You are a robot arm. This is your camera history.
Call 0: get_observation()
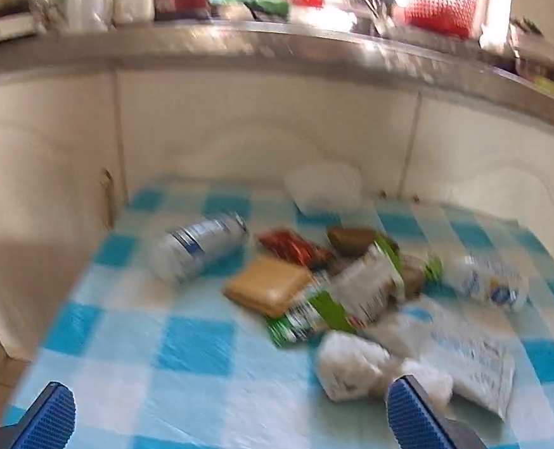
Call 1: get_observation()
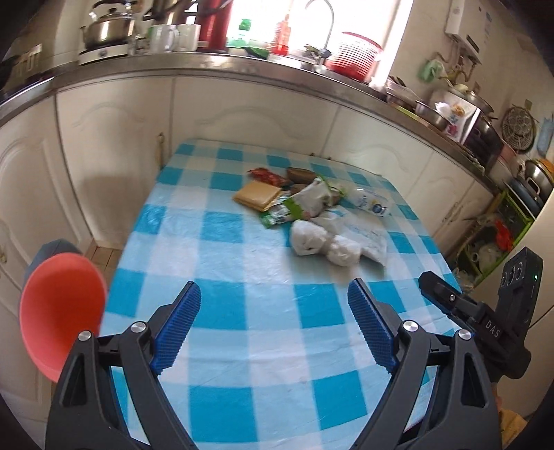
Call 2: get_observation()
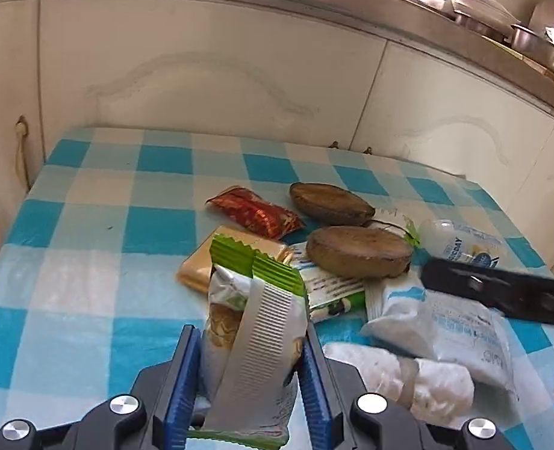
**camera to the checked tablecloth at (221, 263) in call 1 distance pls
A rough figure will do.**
approximately 9 inches

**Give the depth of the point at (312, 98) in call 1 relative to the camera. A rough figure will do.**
approximately 17 inches

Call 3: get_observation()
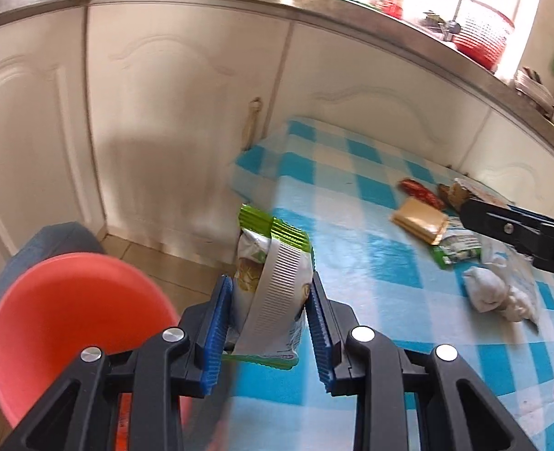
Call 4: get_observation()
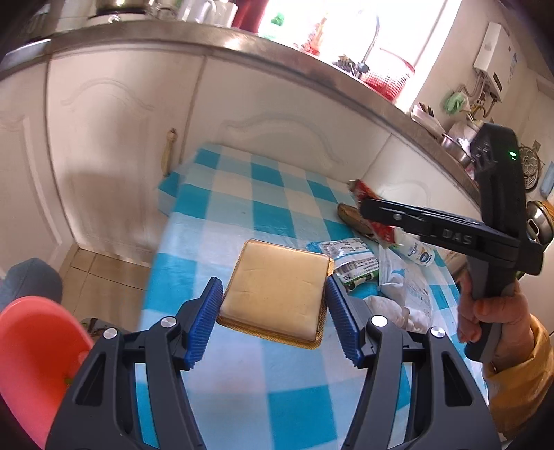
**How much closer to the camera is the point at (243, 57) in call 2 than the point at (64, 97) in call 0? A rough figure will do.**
3 inches

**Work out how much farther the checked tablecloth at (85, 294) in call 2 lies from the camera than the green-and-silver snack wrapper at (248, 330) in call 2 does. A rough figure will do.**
approximately 4 inches

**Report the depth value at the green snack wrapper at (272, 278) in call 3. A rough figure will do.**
approximately 4 inches

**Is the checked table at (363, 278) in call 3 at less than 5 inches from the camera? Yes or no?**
no

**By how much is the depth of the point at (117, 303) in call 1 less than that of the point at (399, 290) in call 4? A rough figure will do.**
3 inches

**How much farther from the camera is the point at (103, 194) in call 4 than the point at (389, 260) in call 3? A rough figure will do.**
7 inches

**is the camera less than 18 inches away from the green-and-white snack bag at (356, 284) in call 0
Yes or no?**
yes

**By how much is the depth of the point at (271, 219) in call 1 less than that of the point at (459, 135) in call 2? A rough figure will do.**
8 inches

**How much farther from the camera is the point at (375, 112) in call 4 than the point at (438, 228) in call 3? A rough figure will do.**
2 inches

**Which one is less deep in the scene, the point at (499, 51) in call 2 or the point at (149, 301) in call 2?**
the point at (149, 301) in call 2

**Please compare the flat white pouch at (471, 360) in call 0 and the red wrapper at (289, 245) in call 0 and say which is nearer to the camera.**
the flat white pouch

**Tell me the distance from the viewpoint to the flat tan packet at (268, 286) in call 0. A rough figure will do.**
approximately 13 inches

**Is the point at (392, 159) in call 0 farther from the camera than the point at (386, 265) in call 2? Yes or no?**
yes

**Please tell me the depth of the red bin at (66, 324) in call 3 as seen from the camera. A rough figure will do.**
approximately 11 inches

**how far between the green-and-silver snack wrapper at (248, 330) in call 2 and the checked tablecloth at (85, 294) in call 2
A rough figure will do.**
approximately 6 inches

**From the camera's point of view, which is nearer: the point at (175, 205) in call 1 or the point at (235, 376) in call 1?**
the point at (235, 376) in call 1

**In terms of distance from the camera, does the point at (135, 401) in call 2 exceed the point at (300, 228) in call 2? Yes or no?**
no

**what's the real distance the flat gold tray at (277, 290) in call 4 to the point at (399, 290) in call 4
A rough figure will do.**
approximately 8 inches

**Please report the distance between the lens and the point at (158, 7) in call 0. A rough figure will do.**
approximately 28 inches

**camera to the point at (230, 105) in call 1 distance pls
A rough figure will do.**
approximately 17 inches

